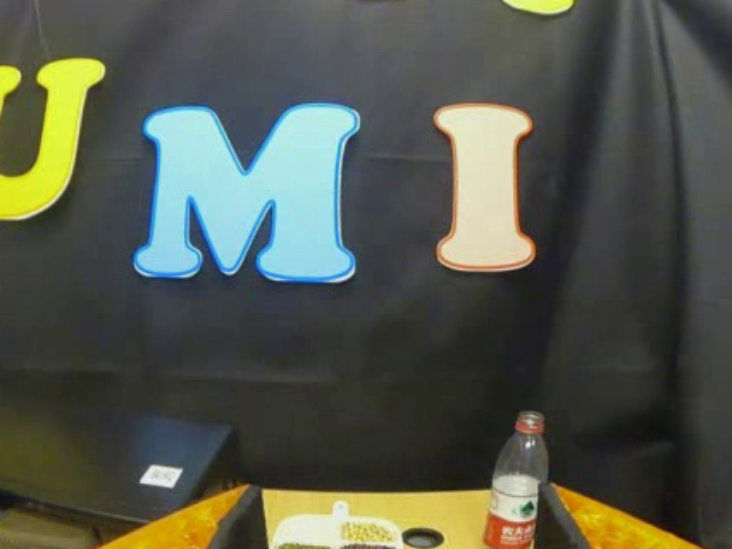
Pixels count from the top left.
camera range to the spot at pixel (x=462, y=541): 468 millimeters
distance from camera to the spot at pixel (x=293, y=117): 662 millimeters
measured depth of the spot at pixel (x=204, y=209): 657 millimeters
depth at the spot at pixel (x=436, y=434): 698 millimeters
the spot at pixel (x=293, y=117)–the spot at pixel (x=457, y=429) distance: 496 millimeters
